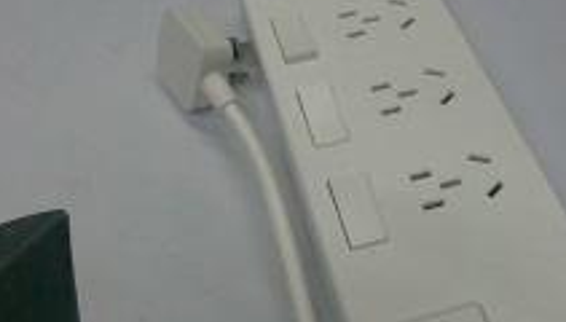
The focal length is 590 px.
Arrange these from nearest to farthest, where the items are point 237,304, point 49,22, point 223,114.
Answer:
point 237,304
point 223,114
point 49,22

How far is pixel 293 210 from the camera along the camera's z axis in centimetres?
23.2

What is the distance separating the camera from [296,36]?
9.95 inches

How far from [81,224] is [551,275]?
178mm

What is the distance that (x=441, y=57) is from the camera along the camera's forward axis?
0.793ft

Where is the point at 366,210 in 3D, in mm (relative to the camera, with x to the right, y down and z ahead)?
(29, 18, 205)

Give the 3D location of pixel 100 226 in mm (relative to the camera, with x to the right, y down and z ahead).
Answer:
(-74, 27, 238)

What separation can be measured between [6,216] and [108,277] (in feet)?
0.183

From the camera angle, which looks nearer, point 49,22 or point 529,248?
point 529,248

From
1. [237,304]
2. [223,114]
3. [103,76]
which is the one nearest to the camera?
[237,304]

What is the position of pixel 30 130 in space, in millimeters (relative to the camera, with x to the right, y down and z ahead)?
(-115, -14, 269)

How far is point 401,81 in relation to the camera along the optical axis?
23.6cm

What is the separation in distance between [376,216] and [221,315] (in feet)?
0.222

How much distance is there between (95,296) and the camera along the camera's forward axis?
221 mm

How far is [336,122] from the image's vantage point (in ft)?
0.744

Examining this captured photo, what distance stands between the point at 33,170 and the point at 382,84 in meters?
0.154

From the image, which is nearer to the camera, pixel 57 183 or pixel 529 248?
pixel 529 248

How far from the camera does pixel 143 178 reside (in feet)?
0.819

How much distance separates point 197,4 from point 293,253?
15.9 centimetres

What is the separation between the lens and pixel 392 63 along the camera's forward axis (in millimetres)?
242

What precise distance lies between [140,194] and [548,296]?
160mm

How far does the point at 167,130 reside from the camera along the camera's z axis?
0.864ft

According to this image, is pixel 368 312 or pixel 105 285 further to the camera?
pixel 105 285
